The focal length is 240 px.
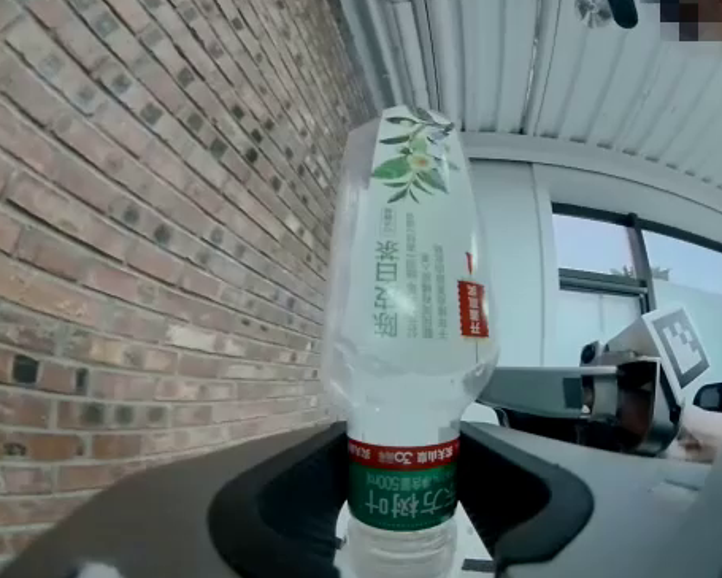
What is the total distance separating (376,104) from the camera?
1.308 meters

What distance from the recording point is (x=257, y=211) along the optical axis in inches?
25.33

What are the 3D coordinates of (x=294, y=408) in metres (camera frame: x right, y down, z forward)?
(-0.263, 0.449, 0.843)

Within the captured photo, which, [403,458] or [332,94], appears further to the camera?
[332,94]

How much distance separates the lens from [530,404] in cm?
11.9

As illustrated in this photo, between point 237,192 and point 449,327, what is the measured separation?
0.658m

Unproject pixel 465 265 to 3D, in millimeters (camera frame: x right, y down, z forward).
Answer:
(35, -8, 76)

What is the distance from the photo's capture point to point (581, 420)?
0.337 ft

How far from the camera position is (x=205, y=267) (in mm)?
512

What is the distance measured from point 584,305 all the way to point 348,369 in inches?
78.66

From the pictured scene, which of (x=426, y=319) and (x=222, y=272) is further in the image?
(x=222, y=272)

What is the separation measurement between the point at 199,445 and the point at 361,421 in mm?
656

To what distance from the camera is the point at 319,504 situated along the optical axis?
6.1 centimetres

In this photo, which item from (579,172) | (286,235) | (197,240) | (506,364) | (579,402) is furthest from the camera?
(579,172)

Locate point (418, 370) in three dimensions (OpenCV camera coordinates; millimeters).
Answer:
(16, 24, 65)

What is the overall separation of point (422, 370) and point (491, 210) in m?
1.762

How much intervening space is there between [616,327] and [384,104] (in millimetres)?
2243

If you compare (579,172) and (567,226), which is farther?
(567,226)

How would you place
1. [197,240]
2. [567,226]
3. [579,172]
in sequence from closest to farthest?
[197,240] < [579,172] < [567,226]

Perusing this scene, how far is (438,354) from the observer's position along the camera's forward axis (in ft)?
0.217

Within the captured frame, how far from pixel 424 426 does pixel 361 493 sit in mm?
34

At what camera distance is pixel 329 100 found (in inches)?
33.84

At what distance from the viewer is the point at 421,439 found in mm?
63
